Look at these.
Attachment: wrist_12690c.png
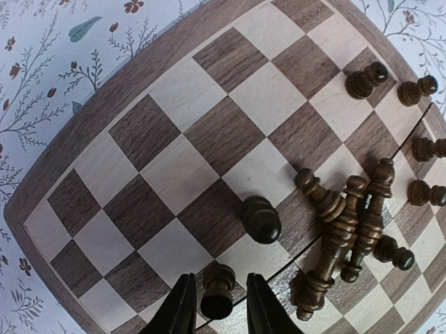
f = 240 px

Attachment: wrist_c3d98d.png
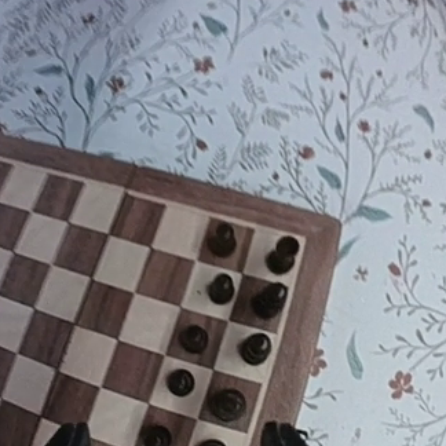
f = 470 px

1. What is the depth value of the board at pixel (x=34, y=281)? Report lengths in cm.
29.0 centimetres.
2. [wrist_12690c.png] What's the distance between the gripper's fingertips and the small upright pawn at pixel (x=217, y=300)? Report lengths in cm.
1.0 centimetres.
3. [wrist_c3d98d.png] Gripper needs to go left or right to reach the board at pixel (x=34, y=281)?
Left.
